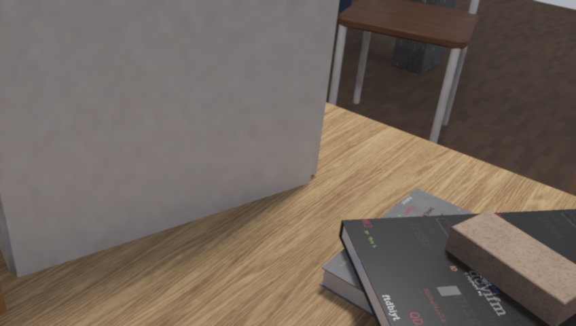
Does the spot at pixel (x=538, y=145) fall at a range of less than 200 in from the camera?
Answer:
yes
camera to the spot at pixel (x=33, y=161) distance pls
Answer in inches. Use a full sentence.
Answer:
The distance between the camera and the spot at pixel (x=33, y=161) comes out to 15.6 in.
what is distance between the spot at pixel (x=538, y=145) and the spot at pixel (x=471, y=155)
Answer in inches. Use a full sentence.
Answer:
The estimated distance from the spot at pixel (x=471, y=155) to the spot at pixel (x=538, y=145) is 13.0 in.
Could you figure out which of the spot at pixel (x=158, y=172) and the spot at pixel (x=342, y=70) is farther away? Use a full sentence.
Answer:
Of the spot at pixel (x=158, y=172) and the spot at pixel (x=342, y=70), the one farther from the camera is the spot at pixel (x=342, y=70).
